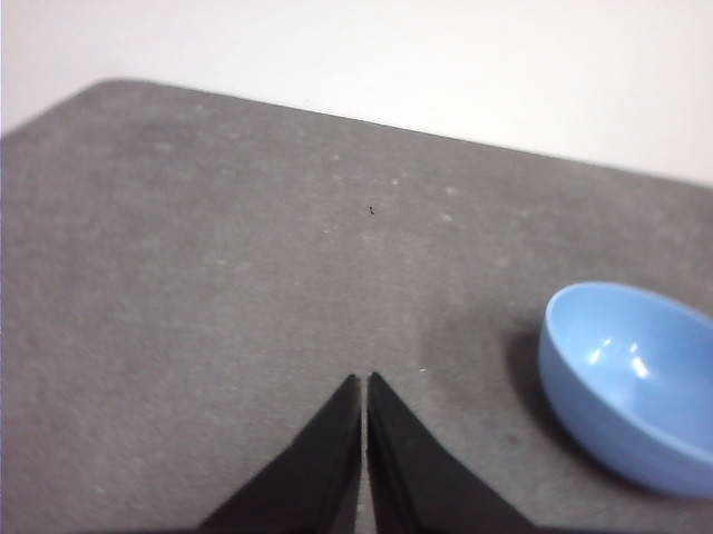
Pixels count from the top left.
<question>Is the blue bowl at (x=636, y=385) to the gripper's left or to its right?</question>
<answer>right</answer>
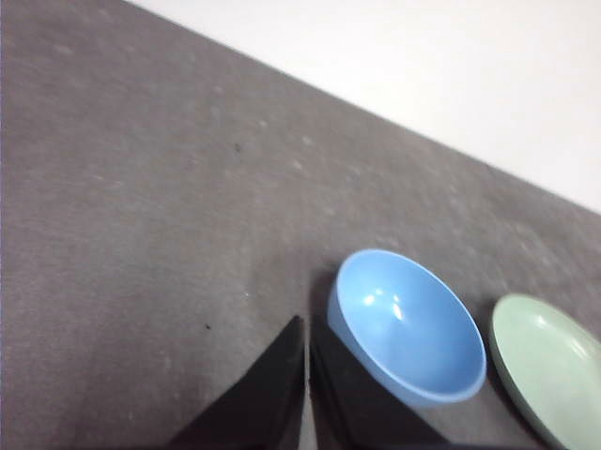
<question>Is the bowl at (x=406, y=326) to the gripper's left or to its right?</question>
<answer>right</answer>
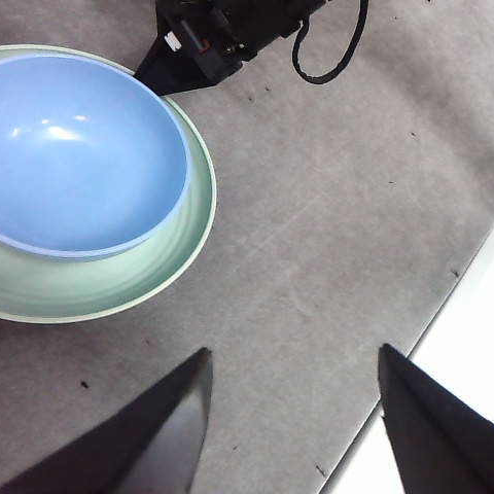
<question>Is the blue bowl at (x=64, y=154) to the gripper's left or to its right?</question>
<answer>left</answer>
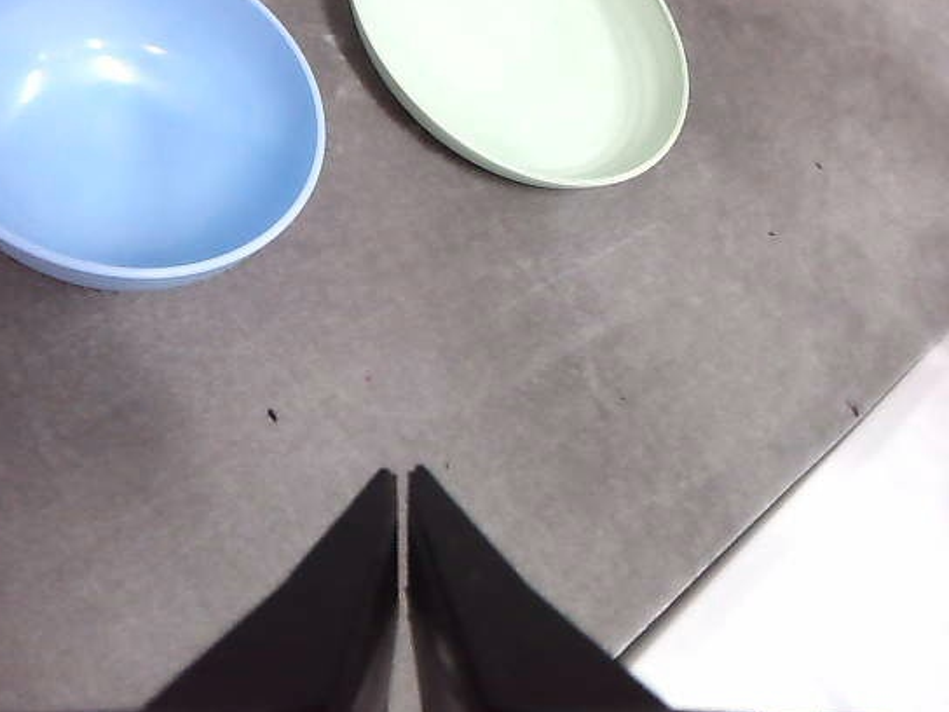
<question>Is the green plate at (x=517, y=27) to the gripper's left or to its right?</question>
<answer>right</answer>
